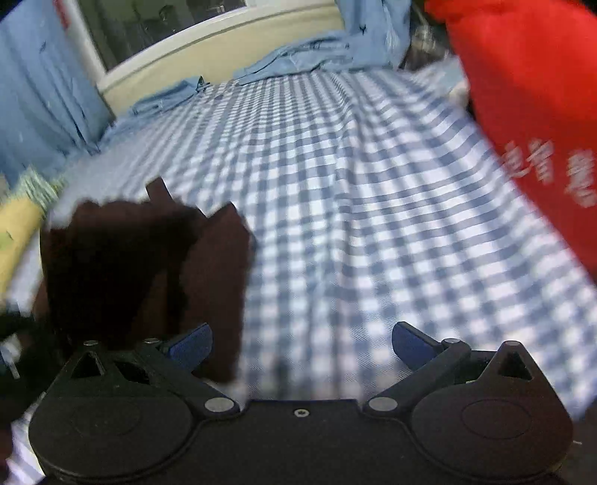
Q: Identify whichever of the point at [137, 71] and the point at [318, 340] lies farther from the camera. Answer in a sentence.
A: Of the point at [137, 71] and the point at [318, 340], the one sitting further away is the point at [137, 71].
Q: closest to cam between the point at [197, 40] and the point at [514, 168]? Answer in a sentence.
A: The nearer to the camera, of the point at [197, 40] and the point at [514, 168], is the point at [514, 168].
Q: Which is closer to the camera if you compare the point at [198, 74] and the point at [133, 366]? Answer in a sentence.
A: Between the point at [198, 74] and the point at [133, 366], the lens is nearest to the point at [133, 366].
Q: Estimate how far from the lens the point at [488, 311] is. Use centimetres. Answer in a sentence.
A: The distance from the camera to the point at [488, 311] is 21.2 centimeters.
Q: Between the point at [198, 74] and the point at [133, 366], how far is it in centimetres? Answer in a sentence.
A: A string stretched from the point at [133, 366] to the point at [198, 74] would measure 126.7 centimeters.
